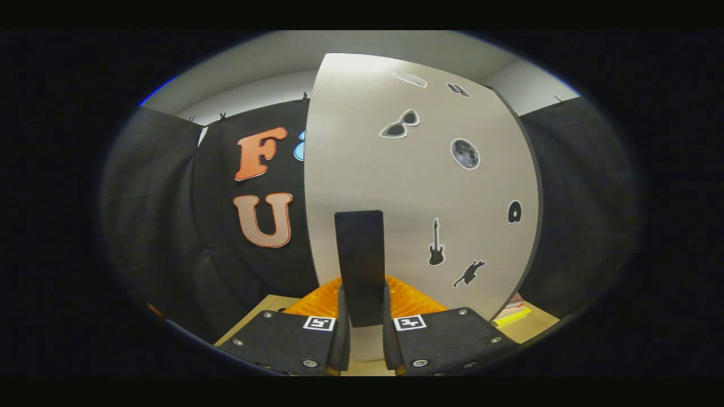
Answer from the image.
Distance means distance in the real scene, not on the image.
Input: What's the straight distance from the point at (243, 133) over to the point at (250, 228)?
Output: A straight line from the point at (243, 133) to the point at (250, 228) would be 0.562 m long.
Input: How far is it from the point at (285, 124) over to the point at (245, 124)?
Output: The real-world distance between the point at (285, 124) and the point at (245, 124) is approximately 0.249 m.
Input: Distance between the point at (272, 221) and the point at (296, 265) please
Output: The vector from the point at (272, 221) to the point at (296, 265) has a length of 0.261 m.
